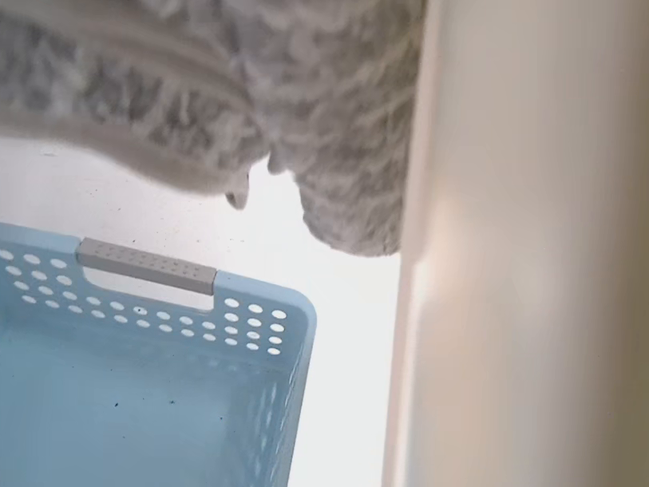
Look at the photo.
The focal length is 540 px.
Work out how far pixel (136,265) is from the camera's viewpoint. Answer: Roughly 31.7 cm.
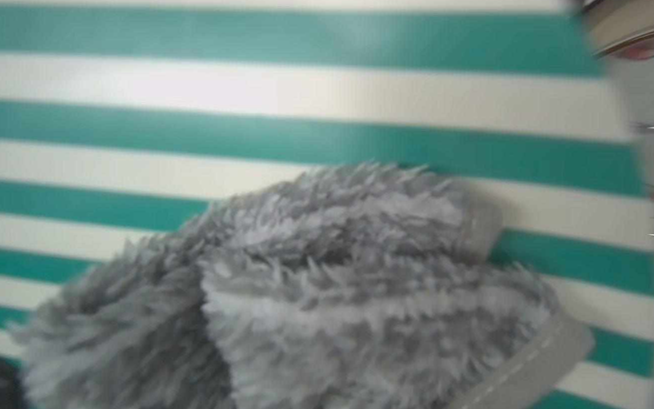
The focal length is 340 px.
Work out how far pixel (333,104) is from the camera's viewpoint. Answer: Roughly 7.0 cm.
